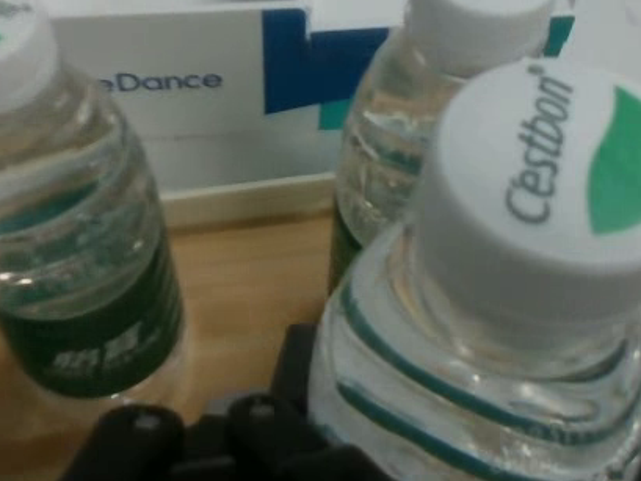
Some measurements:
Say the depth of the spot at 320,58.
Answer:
14.9 inches
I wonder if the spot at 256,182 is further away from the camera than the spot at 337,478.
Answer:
yes
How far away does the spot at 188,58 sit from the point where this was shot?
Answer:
14.7 inches
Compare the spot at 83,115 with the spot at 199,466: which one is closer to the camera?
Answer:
the spot at 199,466
